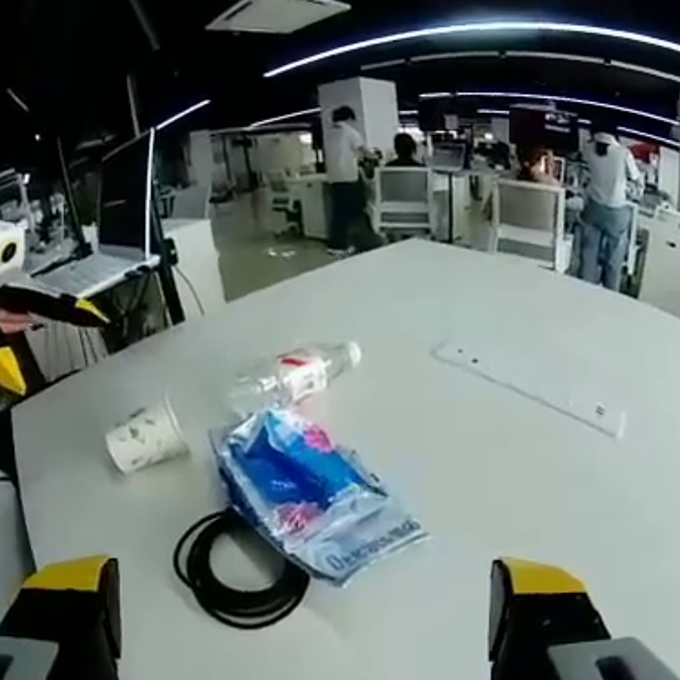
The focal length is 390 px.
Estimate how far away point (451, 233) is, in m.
3.361
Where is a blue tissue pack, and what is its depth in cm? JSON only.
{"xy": [302, 490], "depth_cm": 29.8}
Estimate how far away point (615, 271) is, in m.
1.844
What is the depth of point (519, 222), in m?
1.921
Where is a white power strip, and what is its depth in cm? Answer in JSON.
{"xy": [513, 371], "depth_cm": 47.4}
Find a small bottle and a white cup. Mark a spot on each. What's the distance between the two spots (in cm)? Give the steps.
Small bottle: at (302, 371), depth ≈ 45.0 cm
White cup: at (150, 439), depth ≈ 37.9 cm
Gap across the image ≈ 17.6 cm
Depth gap = 45.0 − 37.9 = 7.1 cm
Total distance = √(gap across the image² + depth gap²) = √(17.6² + 7.1²) = 19.0 cm
